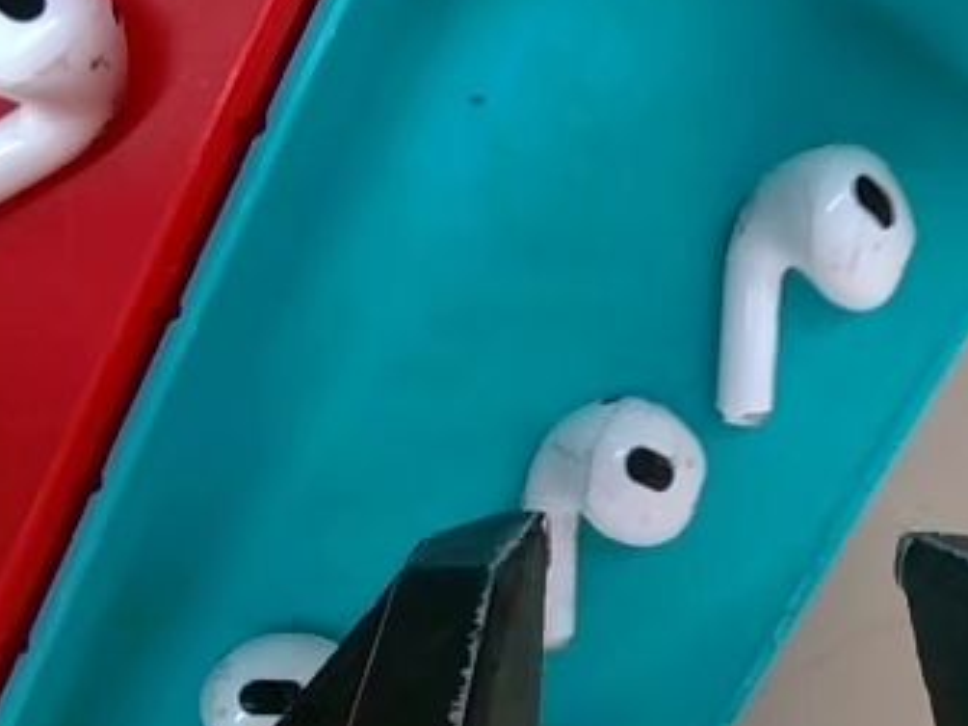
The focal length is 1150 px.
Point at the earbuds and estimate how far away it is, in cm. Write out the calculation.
Location: (813, 255)
Edges: (721, 338), (890, 177)
Apparent size = √((890 - 721)² + (338 - 177)²) = 233 px
Actual size ≈ 2.4 cm
Depth = focal length × actual size / apparent size = 1150 × 2.4 / 233 = 11.8 cm
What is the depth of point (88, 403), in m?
0.104
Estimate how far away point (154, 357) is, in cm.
10.6
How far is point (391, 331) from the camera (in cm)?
12.1
